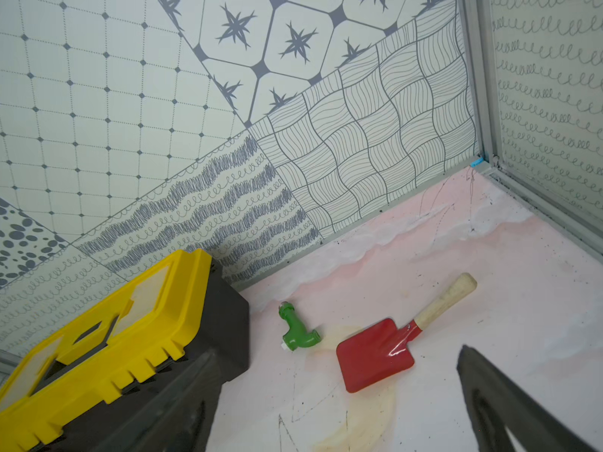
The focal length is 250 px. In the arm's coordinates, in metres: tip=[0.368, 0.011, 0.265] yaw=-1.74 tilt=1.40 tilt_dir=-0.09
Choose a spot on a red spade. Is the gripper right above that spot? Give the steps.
Red spade: at (373, 355)
Spot straight below the gripper: below the picture
Error right in the picture ~ -0.065 m
Error up in the picture ~ 0.123 m
Picture right, in the arm's axes = (cos(yaw), sin(yaw)) = (cos(-1.74), sin(-1.74)) = (-0.168, -0.986)
Picture up, in the arm's axes = (-sin(yaw), cos(yaw)) = (0.986, -0.168)
Move = error right * picture right + error up * picture up = -0.065 * (-0.168, -0.986) + 0.123 * (0.986, -0.168) = (0.132, 0.043) m
New position = tip + move = (0.368, 0.011) + (0.132, 0.043) = (0.500, 0.054) m
Distance to move = sqrt(0.132**2 + 0.043**2) = 0.139 m
Lined up (within 0.02 m)? 0.139 >= 0.02, so no
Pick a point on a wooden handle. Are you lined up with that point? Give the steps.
Wooden handle: at (464, 286)
Spot straight below the gripper: below the picture
Error right in the picture ~ 0.071 m
Error up in the picture ~ 0.159 m
Picture right, in the arm's axes = (cos(yaw), sin(yaw)) = (cos(-1.74), sin(-1.74)) = (-0.168, -0.986)
Picture up, in the arm's axes = (-sin(yaw), cos(yaw)) = (0.986, -0.168)
Move = error right * picture right + error up * picture up = 0.071 * (-0.168, -0.986) + 0.159 * (0.986, -0.168) = (0.145, -0.097) m
New position = tip + move = (0.368, 0.011) + (0.145, -0.097) = (0.513, -0.086) m
Distance to move = sqrt(0.145**2 + (-0.097)**2) = 0.174 m
Lined up (within 0.02 m)? 0.174 >= 0.02, so no
